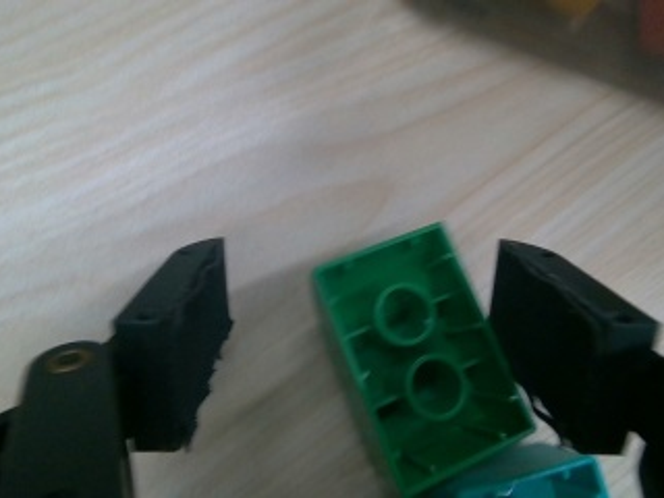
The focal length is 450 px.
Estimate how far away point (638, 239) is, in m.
0.14
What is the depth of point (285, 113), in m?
0.13
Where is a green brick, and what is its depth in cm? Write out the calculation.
Location: (443, 409)
Edges: (367, 249), (467, 465)
Apparent size = sqrt((467 - 367)^2 + (465 - 249)^2) = 238 px
Actual size: about 4.8 cm
Depth = focal length * actual size / apparent size = 450 * 4.8 / 238 = 9.1 cm
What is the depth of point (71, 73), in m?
0.12
